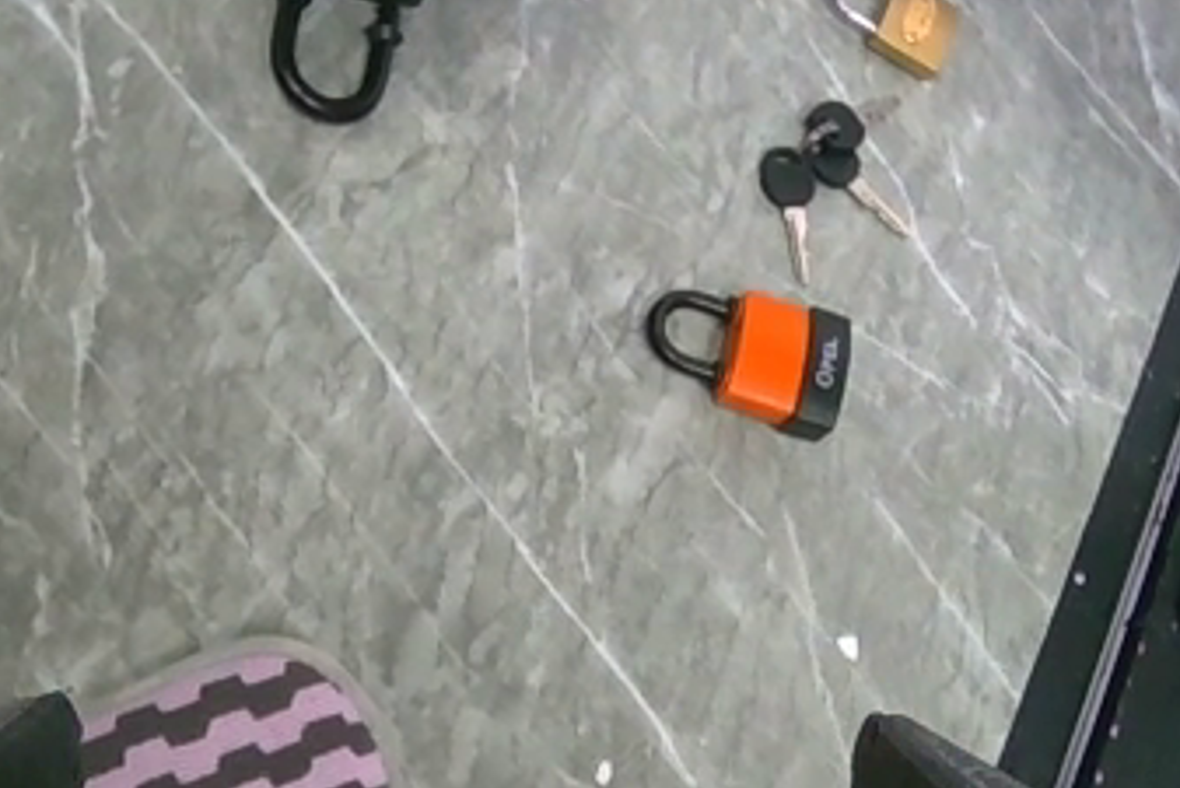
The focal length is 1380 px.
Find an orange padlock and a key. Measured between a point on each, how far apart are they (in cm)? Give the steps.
Orange padlock: pixel (782, 369), depth: about 47.9 cm
Key: pixel (782, 169), depth: about 52.2 cm
Offset in the image plane: about 8.3 cm
Depth offset = 52.2 - 47.9 = 4.3 cm
Straight-line distance = sqrt(offset in the image plane^2 + depth offset^2) = sqrt(8.3^2 + 4.3^2) = 9.3 cm
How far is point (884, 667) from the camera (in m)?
0.492
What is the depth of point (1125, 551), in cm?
54.5
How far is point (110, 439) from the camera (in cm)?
41.4
